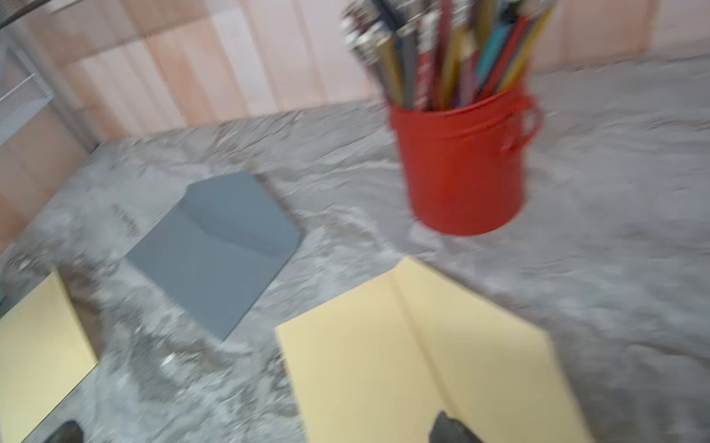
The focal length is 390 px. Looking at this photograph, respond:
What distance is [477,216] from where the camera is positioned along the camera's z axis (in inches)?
13.41

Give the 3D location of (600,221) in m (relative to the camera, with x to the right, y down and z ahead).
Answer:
(0.176, 0.000, 0.344)

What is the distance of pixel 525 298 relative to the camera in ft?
1.03

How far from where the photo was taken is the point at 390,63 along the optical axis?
252 millimetres

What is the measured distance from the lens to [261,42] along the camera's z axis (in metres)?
0.54

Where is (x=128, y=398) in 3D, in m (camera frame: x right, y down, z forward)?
(-0.211, 0.156, 0.329)

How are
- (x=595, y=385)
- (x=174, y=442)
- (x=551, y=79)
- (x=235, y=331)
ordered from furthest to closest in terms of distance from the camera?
(x=551, y=79) → (x=235, y=331) → (x=174, y=442) → (x=595, y=385)

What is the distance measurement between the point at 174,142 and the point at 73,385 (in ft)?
1.41

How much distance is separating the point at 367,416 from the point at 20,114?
745 millimetres

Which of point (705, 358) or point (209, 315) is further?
point (209, 315)

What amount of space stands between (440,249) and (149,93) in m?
0.58

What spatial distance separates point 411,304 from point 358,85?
0.33 m

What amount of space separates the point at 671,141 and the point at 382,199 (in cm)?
22.7

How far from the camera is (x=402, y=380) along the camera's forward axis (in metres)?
0.29

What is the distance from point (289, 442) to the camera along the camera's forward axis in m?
0.28

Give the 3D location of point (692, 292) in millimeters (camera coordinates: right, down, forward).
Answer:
(200, 41, 297)

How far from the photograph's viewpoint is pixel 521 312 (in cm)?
30.9

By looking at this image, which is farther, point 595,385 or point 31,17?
point 31,17

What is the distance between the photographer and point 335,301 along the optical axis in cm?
34.8

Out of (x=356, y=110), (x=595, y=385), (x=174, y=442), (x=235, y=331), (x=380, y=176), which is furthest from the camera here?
(x=356, y=110)

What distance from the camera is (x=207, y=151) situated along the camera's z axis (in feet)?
1.95

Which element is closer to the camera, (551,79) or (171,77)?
(551,79)

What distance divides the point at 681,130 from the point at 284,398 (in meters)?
0.38
